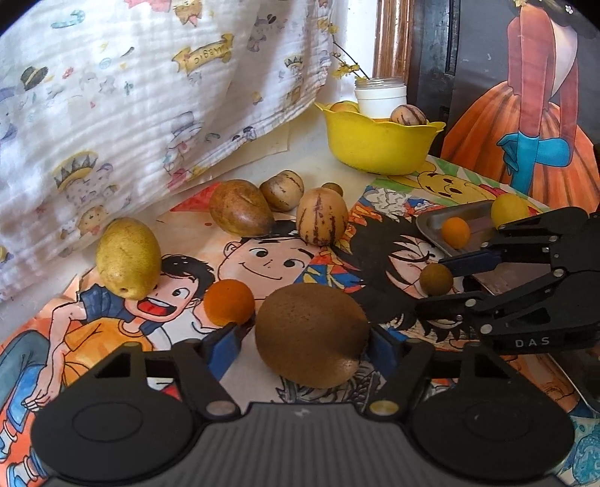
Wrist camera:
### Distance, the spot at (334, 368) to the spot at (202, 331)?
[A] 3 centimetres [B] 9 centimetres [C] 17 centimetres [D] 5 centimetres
[B] 9 centimetres

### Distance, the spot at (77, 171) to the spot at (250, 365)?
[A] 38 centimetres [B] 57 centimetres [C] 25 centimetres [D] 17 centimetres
[D] 17 centimetres

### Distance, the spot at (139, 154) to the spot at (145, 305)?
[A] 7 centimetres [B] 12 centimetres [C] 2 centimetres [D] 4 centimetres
[B] 12 centimetres

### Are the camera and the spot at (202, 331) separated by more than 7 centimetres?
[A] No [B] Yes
[B] Yes

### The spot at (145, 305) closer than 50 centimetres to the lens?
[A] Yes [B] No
[A] Yes

